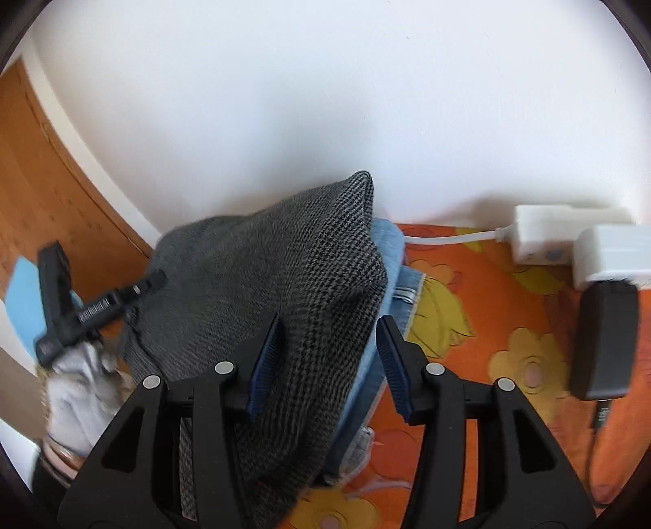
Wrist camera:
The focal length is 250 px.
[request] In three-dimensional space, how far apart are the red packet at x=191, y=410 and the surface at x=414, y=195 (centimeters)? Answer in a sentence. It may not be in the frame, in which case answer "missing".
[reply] missing
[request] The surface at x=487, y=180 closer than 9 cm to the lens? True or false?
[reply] False
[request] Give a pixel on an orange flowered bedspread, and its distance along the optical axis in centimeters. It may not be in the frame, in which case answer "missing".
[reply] x=488, y=326, 14 cm
